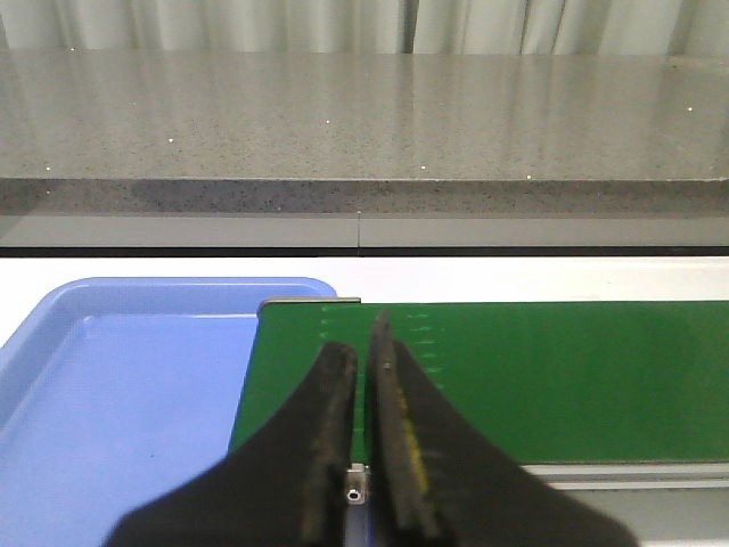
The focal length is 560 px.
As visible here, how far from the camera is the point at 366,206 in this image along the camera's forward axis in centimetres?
59.5

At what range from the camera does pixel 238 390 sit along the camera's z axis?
0.441m

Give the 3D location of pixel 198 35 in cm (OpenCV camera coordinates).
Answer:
(-32.4, -41.2, 109.2)

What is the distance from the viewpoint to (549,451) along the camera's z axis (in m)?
0.314

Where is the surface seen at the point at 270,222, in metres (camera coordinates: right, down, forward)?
(-0.103, -0.028, 0.606)

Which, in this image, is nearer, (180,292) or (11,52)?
(180,292)

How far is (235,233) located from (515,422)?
0.383m

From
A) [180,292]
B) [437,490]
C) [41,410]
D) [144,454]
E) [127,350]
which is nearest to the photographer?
[437,490]

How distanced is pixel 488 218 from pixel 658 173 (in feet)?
0.602

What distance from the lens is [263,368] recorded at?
1.215 ft

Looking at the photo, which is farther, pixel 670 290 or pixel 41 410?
pixel 670 290

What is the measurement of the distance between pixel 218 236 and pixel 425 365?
0.326 meters

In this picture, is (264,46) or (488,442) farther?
(264,46)

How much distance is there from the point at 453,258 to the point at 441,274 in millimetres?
39

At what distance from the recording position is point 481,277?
1.948 ft

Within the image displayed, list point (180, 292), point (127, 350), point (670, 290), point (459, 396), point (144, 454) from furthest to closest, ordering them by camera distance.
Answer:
point (670, 290) > point (180, 292) > point (127, 350) > point (144, 454) > point (459, 396)

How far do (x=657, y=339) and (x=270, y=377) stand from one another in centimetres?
27.1

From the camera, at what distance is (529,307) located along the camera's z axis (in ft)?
1.410

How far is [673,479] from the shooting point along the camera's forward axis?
1.031 ft

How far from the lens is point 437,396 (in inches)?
3.28

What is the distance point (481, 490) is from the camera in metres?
0.060

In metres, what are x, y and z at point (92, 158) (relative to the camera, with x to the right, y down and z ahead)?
(-0.297, -0.097, 0.613)

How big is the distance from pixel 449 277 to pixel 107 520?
37.6 centimetres
